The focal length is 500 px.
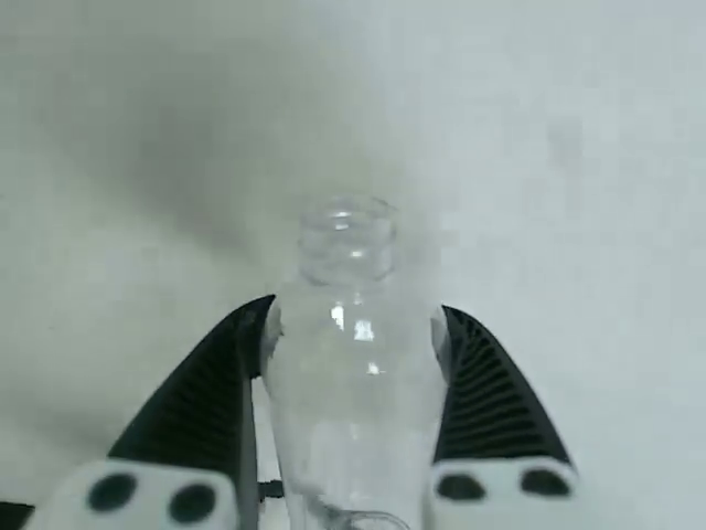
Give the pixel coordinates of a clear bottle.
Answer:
(351,377)

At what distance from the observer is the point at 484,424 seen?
9.1cm

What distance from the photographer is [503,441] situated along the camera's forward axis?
0.087 meters

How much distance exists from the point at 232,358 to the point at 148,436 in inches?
1.01

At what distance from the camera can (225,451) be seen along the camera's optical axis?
8.7cm

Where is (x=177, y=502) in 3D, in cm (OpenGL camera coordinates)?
(-2.7, -3.5, -7.3)

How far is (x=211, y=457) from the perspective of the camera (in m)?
0.085

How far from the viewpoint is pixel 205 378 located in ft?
0.338

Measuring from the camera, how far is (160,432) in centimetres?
8.9

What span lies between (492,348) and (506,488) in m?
0.039

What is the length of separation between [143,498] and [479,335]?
7.6cm

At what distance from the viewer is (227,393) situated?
0.330 feet

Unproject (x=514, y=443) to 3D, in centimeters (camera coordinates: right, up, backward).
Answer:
(2.6, -3.1, -8.6)

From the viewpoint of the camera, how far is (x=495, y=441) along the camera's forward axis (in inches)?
3.44
